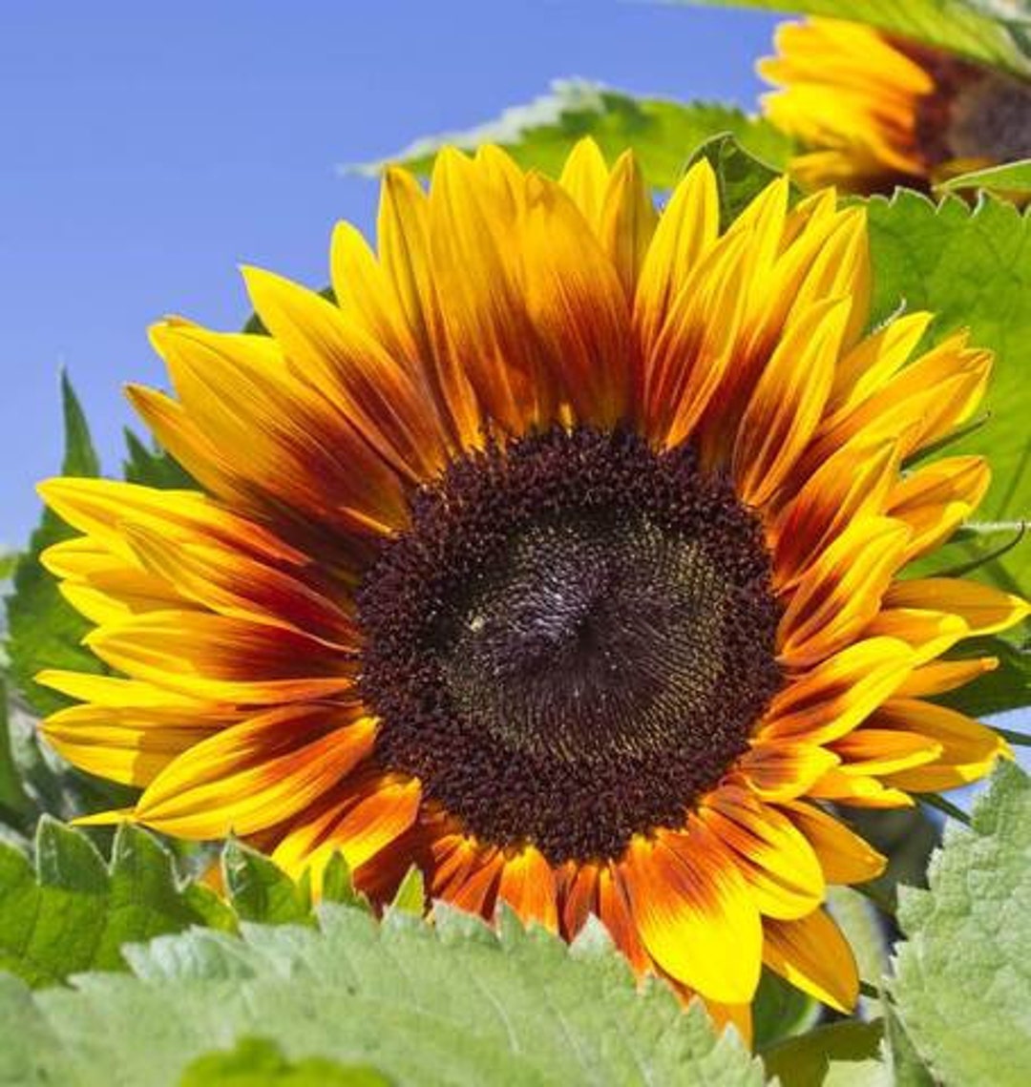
Could you tell me how long the yellow sunflower petal @ [424, 303] is in the real world? Answer in a sentence.
At full length, the yellow sunflower petal @ [424, 303] measures close to 4.8 centimetres.
Which one is farther, camera-wise: the seed head disc florets @ [570, 641] or the green leaf @ [609, 128]? Answer in a sentence.
Of the seed head disc florets @ [570, 641] and the green leaf @ [609, 128], the one farther from the camera is the green leaf.
What's the depth of the orange sunflower petal @ [695, 912] in this frame? Answer in a sentence.
Relative to the camera, the orange sunflower petal @ [695, 912] sits at a depth of 53.4 centimetres.
From this photo, how wide is the red-tinged petal @ [256, 773]? Answer in a sentence.
The red-tinged petal @ [256, 773] is approximately 1.8 centimetres in width.
